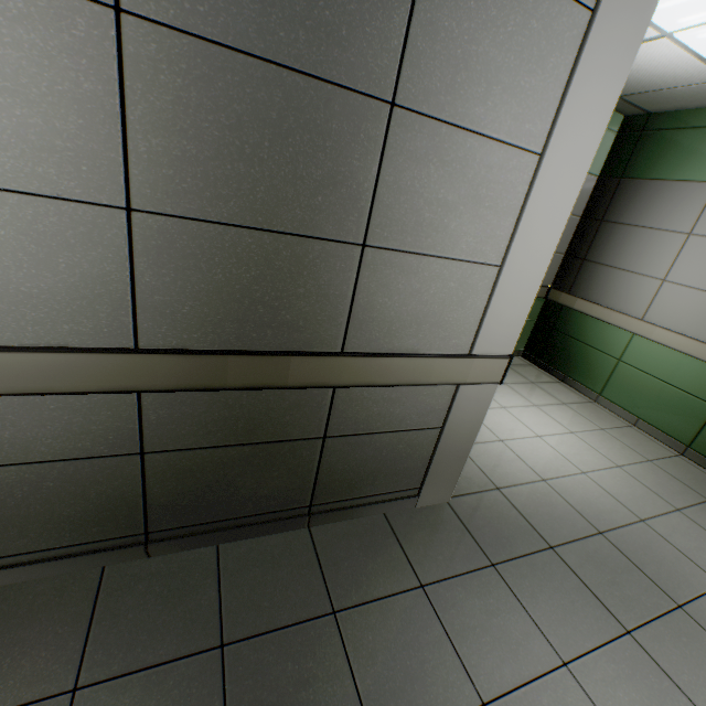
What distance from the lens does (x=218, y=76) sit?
104 cm

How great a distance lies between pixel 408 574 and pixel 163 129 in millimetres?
2243

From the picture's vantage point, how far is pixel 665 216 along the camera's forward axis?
154 inches

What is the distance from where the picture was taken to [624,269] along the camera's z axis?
4273 mm

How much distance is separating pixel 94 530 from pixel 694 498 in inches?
174

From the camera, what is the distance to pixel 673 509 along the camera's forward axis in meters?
2.89

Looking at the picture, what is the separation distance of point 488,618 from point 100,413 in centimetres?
205

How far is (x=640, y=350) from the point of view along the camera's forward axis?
4.11m

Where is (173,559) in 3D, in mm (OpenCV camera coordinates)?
(-891, 1028, 1755)

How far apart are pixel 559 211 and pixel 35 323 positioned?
2.17 meters

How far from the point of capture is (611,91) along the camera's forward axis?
149 centimetres

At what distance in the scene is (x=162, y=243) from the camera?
3.87 ft

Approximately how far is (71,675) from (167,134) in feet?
6.34

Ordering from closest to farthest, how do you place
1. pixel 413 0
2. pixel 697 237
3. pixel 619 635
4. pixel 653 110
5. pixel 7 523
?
pixel 413 0 → pixel 7 523 → pixel 619 635 → pixel 697 237 → pixel 653 110

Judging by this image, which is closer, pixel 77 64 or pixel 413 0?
pixel 77 64

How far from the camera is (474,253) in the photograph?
5.39 ft

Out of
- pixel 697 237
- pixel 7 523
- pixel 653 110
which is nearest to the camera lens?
pixel 7 523

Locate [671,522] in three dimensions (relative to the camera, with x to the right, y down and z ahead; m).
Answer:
(2.47, 1.31, 2.74)

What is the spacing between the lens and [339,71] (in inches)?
44.8

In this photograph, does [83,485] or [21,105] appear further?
[83,485]

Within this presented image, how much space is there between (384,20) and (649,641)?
304cm

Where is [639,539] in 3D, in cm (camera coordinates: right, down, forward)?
(203, 132, 250)

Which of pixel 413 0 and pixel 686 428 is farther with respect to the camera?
pixel 686 428
